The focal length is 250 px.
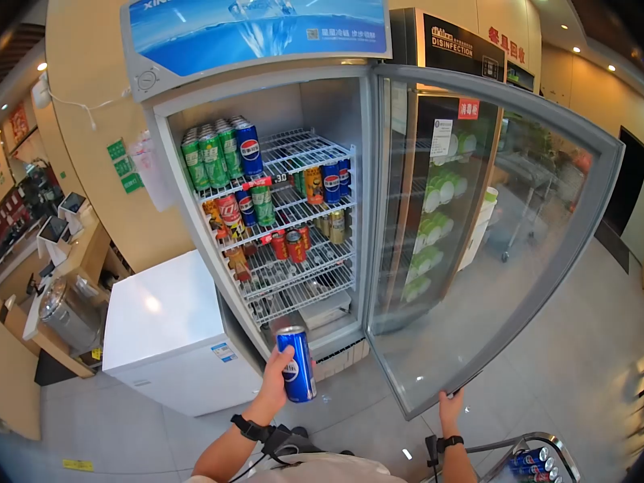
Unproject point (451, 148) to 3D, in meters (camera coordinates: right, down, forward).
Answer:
(0.542, -0.397, 0.885)

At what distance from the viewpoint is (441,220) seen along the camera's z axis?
3.677 ft

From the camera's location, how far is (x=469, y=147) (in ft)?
2.87

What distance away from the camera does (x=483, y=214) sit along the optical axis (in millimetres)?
1520

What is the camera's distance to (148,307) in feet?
2.97

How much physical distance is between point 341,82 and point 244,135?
33.4cm

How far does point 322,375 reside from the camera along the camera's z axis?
1.29 meters

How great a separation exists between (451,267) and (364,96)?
3.615ft

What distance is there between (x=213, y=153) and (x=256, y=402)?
577mm

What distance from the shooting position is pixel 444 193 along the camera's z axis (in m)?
0.98

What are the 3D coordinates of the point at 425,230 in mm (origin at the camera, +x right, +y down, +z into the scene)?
(501, -59, 1121)

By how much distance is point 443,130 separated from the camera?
2.045 feet

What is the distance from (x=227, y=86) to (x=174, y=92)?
0.383ft

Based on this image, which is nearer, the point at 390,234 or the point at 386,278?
the point at 390,234

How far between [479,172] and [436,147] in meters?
0.44

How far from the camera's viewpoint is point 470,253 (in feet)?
5.72

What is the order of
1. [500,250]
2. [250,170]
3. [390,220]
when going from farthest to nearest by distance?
[500,250] → [390,220] → [250,170]

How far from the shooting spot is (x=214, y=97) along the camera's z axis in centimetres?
44.6

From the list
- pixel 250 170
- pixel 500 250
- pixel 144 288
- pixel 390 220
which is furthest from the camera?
pixel 500 250

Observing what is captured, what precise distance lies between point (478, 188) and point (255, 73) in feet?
3.30

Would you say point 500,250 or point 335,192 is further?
point 500,250

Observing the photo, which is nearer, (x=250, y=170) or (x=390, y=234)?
(x=250, y=170)

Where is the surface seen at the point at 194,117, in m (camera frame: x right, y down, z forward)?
(-0.496, -0.496, 0.790)
